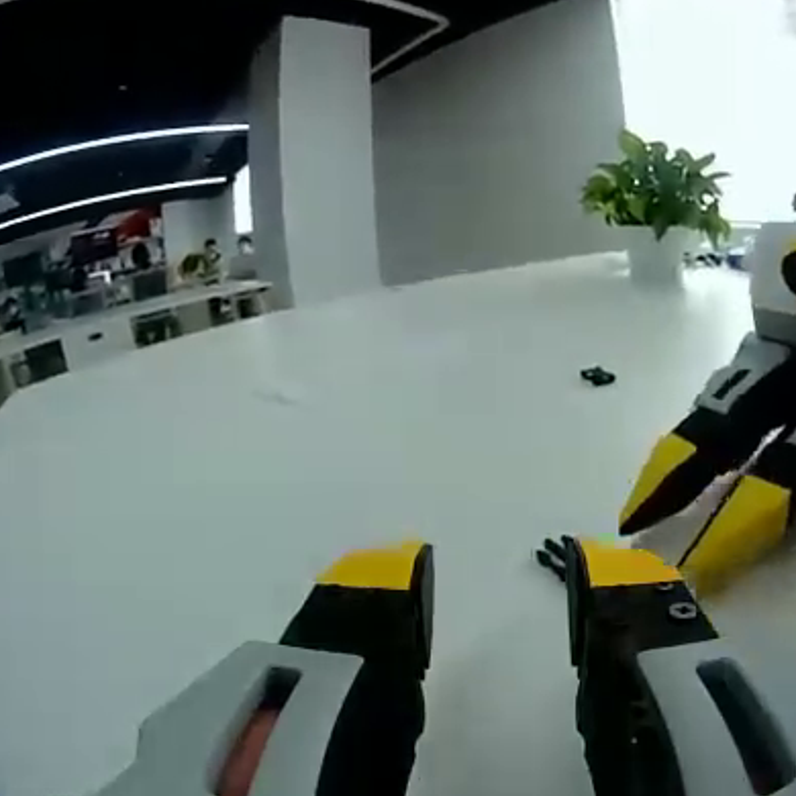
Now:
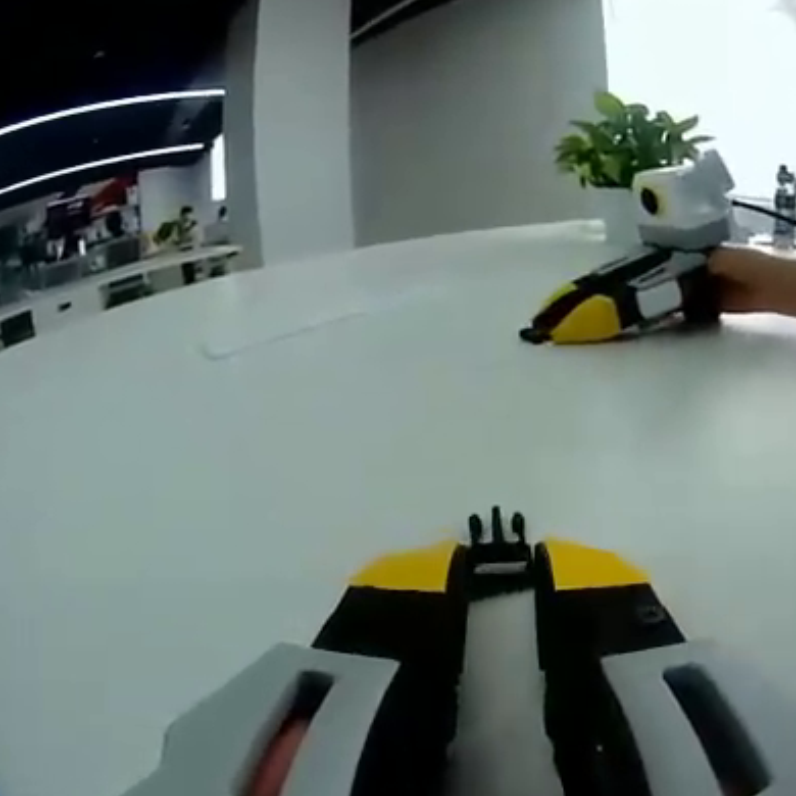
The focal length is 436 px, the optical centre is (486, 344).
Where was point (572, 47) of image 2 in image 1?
[588, 80]
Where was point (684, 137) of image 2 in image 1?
[703, 174]
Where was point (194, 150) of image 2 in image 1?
[218, 183]
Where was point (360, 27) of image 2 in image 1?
[379, 63]
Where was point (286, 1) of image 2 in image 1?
[307, 37]
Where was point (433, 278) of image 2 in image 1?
[476, 321]
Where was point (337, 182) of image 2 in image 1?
[362, 218]
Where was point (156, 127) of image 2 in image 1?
[179, 160]
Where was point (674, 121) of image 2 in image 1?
[693, 158]
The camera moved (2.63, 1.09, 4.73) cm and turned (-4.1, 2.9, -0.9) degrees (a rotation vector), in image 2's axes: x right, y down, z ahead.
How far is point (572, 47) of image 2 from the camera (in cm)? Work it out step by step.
Same point in image 1: (588, 80)
Lens distortion: too large to triangulate
Estimated depth ≈ 229.6 cm
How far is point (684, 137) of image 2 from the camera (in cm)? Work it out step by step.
Same point in image 1: (703, 174)
Lens distortion: too large to triangulate
Estimated depth ≈ 85.9 cm
